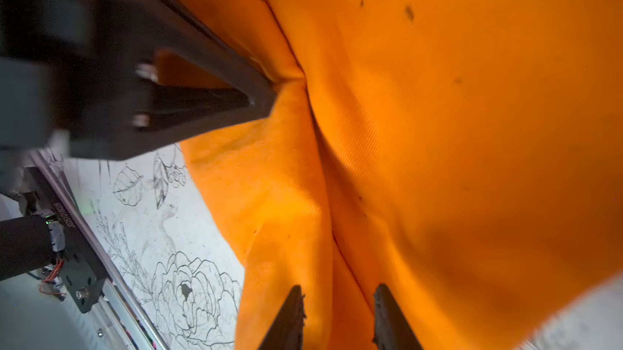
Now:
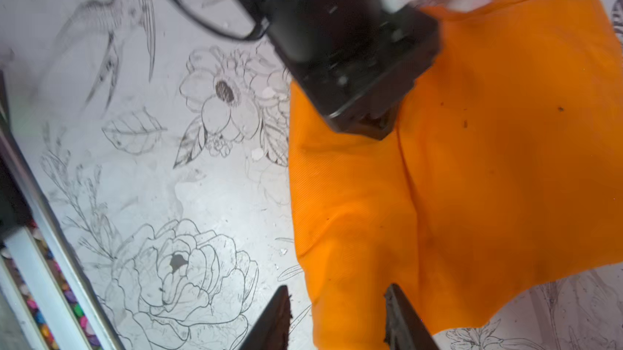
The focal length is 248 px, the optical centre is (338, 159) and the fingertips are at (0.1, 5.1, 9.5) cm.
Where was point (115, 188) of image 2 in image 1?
[134, 237]
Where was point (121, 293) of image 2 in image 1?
[164, 320]
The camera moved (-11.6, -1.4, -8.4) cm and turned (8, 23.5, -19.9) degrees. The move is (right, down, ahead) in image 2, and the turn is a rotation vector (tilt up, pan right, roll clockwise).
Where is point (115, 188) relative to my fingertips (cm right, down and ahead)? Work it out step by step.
Match in image 1: (134, 237)
Lens distortion: small
Without the rotation = (134, 237) rotated by (-8, -23.5, 19.9) degrees = (-216, 187)
Parallax in x = -216 - 115 = -331 px
Pixels from centre = -216 - 338 = -554 px
Depth = (focal length * move right - pixels from centre * move ahead) / parallax = (248 * (-11.6) - (-554) * (-8.4)) / (-331) = (-2876.8 - 4653.6) / (-331) = -7530.4 / (-331) = 22.8 cm
Right of the camera ≈ -20.5 cm
Down from the camera ≈ 2.5 cm
From the fingertips = (right, down, depth) - fingertips = (-20.5, 2.5, 22.8) - (0.1, 5.1, 9.5) = (-20.6, -2.6, 13.3) cm
Would closing now pinch that exact spot? no
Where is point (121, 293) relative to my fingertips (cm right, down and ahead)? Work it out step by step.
Match in image 1: (164, 320)
Lens distortion: small
Without the rotation = (164, 320) rotated by (-8, -23.5, 19.9) degrees = (-239, 358)
Parallax in x = -239 - 121 = -360 px
Pixels from centre = -239 - 338 = -577 px
Depth = (focal length * move right - pixels from centre * move ahead) / parallax = (248 * (-11.6) - (-577) * (-8.4)) / (-360) = (-2876.8 - 4846.8) / (-360) = -7723.6 / (-360) = 21.5 cm
Right of the camera ≈ -18.9 cm
Down from the camera ≈ 10.9 cm
From the fingertips = (right, down, depth) - fingertips = (-18.9, 10.9, 21.5) - (0.1, 5.1, 9.5) = (-19.0, 5.8, 12.0) cm
Would closing now pinch that exact spot? no
